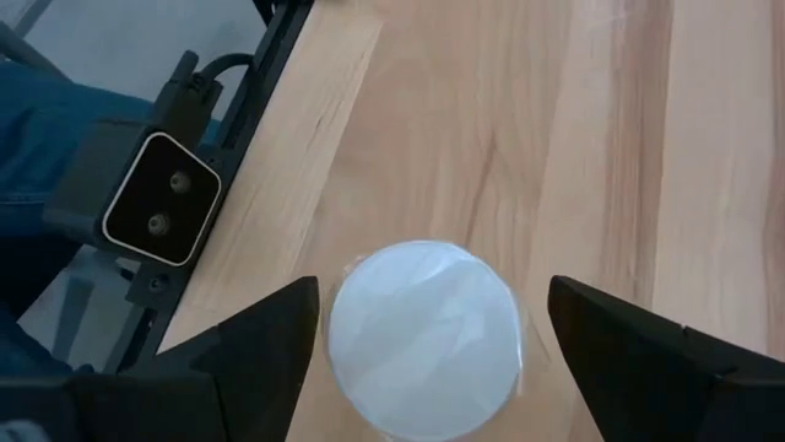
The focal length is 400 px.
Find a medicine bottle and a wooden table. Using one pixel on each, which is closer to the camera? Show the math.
Medicine bottle: pixel (427, 322), depth ≈ 9.0 cm
Wooden table: pixel (577, 135), depth ≈ 17.6 cm
Comparison: 9.0 < 17.6
Closer to the camera: medicine bottle
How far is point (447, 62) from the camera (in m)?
0.20
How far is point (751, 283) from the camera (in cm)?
14.7
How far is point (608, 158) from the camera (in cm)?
17.0
